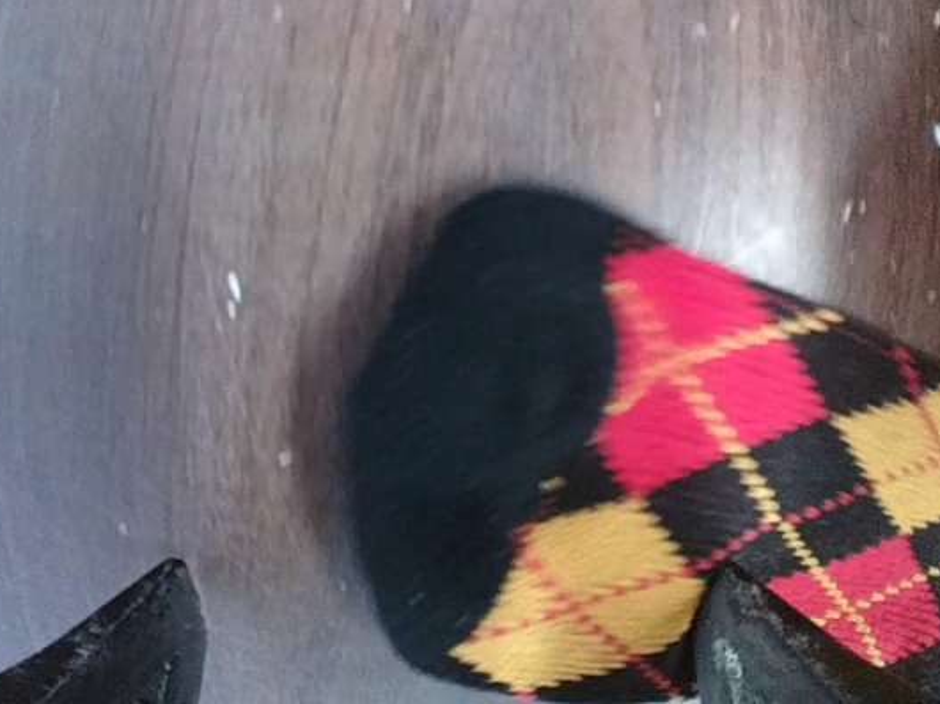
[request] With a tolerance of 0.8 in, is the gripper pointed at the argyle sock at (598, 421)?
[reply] no
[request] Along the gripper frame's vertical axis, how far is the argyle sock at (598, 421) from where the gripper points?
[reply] 1.3 in up
